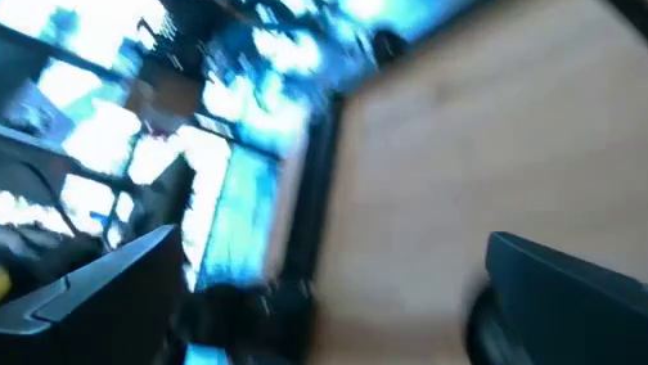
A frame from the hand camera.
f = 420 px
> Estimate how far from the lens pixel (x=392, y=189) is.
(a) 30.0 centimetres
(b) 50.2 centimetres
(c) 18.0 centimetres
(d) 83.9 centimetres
b
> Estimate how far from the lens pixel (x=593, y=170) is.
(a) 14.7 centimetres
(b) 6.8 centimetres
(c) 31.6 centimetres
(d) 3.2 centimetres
c
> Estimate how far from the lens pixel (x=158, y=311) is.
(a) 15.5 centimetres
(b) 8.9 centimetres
b
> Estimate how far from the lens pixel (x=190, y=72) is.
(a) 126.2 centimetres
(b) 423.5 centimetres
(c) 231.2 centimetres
c
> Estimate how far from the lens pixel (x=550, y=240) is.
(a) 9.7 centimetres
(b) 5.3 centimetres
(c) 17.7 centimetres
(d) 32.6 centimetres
d
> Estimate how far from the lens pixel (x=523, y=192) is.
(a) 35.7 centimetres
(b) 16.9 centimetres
a
